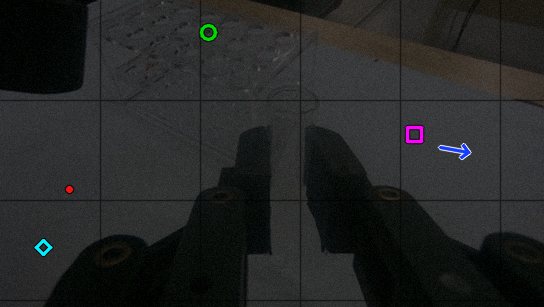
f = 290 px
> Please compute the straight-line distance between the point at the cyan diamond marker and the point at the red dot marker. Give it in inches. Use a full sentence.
The segment joining the point at the cyan diamond marker and the point at the red dot marker has a length of 1.7 inches.
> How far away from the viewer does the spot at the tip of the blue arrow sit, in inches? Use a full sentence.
The spot at the tip of the blue arrow appears at a camera distance of 8.9 inches.
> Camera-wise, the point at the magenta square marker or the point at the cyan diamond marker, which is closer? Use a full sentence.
Of the point at the magenta square marker and the point at the cyan diamond marker, the shallower in depth is the point at the cyan diamond marker.
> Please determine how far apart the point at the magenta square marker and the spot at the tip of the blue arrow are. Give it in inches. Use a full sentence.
From the point at the magenta square marker to the spot at the tip of the blue arrow it is 1.6 inches.
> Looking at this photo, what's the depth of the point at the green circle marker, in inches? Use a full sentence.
The camera sees the point at the green circle marker at a depth of 8.2 inches.
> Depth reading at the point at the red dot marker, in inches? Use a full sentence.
The camera sees the point at the red dot marker at a depth of 8.0 inches.
